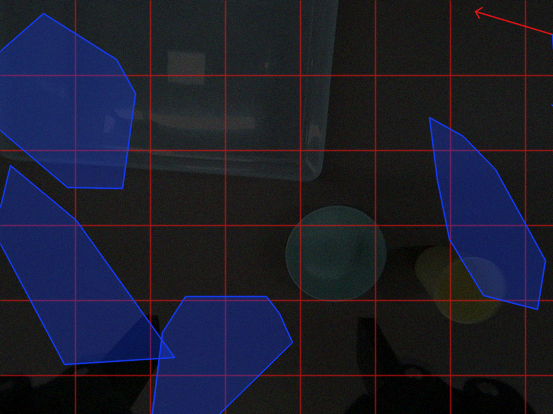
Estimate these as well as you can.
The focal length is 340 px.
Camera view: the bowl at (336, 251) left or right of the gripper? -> right
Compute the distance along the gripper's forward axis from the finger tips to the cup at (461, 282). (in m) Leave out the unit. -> 0.244
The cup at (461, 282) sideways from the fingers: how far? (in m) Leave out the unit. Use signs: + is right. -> 0.236
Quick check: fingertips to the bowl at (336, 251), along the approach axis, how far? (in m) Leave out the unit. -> 0.276
